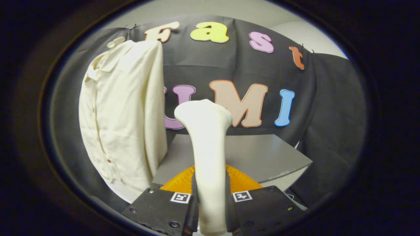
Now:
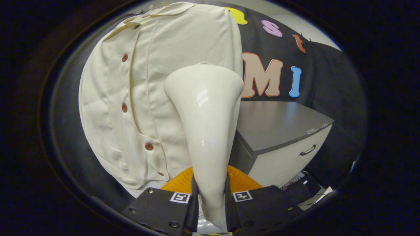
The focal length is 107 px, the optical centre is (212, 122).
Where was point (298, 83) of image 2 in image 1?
[288, 109]
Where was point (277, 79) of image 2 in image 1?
[258, 107]
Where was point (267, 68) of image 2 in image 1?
[244, 96]
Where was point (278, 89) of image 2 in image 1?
[259, 119]
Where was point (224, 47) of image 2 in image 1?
[129, 111]
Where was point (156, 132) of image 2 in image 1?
[111, 158]
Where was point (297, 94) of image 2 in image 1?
[286, 122]
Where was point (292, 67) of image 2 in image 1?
[281, 91]
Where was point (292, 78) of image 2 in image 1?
[280, 104]
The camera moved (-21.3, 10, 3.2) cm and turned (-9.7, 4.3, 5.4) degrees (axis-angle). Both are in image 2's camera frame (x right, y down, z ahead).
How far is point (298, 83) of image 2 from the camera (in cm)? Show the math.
Match in image 1: (288, 109)
Lens distortion: too large to triangulate
Depth ≈ 61.0 cm
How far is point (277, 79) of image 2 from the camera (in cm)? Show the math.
Match in image 1: (258, 107)
Lens distortion: too large to triangulate
Depth ≈ 56.5 cm
